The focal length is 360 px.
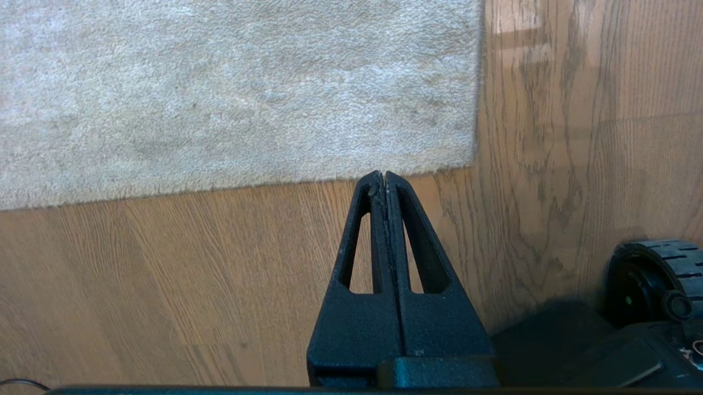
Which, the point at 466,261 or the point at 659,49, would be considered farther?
the point at 466,261

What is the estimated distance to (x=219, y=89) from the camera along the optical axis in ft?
1.41

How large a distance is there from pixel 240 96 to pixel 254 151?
0.07 meters

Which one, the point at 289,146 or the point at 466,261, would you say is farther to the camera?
the point at 466,261

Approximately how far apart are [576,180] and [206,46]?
49.2cm

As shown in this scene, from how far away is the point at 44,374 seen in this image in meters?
0.68

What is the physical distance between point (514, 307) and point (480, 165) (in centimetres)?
24.5

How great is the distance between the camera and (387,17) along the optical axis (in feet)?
1.26

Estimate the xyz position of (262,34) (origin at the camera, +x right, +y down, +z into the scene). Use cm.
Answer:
(-10.1, -19.5, 40.1)

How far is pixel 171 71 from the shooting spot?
42.4 centimetres

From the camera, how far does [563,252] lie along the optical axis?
50.7 centimetres

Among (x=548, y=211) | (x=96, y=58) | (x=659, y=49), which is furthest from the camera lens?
(x=548, y=211)

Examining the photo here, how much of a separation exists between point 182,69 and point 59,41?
14.9 cm

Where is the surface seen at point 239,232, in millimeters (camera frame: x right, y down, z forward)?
(-165, 39, 522)

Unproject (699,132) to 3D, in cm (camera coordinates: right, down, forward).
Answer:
(42.4, -9.0, 42.7)

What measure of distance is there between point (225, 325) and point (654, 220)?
665 millimetres

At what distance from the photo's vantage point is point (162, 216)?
0.52 m

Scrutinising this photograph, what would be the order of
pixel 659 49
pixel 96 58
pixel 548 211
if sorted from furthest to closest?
pixel 548 211, pixel 96 58, pixel 659 49

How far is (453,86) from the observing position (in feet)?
1.34

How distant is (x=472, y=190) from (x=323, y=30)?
0.28 meters

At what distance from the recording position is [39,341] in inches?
25.62

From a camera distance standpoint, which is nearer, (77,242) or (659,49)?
(659,49)

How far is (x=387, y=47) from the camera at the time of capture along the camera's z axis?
396 mm
